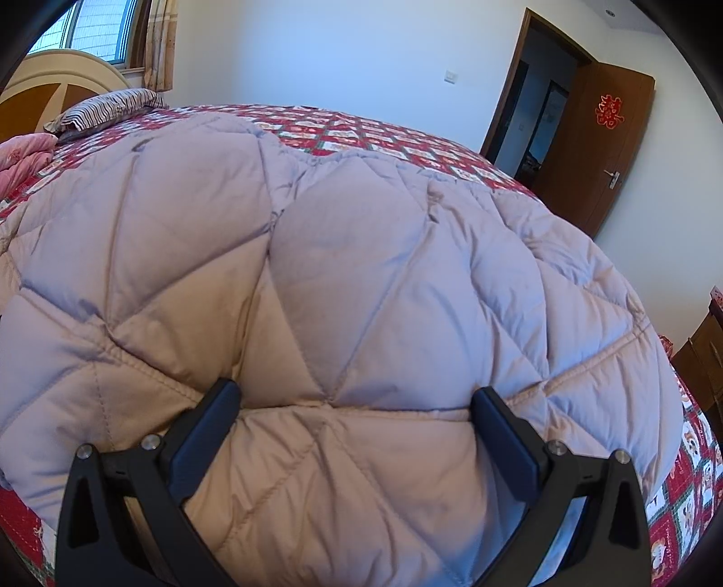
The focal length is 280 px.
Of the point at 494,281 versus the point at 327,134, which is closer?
the point at 494,281

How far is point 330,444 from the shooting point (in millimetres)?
84

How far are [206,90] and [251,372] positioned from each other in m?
2.285

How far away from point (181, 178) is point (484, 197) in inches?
8.90

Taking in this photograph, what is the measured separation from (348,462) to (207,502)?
50 millimetres

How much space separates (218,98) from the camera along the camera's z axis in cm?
141.5

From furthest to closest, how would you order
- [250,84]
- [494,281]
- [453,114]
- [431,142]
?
[453,114] > [250,84] > [431,142] > [494,281]

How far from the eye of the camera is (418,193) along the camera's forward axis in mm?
165

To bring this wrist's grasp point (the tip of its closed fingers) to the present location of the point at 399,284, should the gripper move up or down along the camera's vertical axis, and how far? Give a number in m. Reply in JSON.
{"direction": "up", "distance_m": 0.046}

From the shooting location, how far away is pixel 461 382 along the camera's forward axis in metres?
0.102

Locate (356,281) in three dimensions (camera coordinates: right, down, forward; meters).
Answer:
(0.001, -0.010, 0.111)

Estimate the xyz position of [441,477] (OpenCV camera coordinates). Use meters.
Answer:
(0.030, 0.058, 0.078)

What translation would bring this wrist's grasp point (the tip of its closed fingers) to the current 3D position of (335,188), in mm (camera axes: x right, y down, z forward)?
(-10, -100, 10)

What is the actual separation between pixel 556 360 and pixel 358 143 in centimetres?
53.7

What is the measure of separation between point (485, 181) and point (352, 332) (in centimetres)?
61.3

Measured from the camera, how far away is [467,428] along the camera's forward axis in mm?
94

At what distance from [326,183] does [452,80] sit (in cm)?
219.3

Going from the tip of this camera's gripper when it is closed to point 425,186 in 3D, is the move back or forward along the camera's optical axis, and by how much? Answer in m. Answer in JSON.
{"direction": "forward", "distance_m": 0.051}

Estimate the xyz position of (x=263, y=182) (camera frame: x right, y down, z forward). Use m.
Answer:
(-0.049, -0.068, 0.134)

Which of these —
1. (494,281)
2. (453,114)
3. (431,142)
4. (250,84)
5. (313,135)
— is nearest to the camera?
(494,281)

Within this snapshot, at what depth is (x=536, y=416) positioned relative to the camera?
3.77 inches

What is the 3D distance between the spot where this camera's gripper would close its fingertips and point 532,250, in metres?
0.147

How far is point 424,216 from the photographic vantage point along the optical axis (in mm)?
140

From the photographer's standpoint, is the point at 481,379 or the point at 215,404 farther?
the point at 481,379

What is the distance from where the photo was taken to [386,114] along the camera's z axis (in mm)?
1648

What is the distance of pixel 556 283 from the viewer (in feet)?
0.444
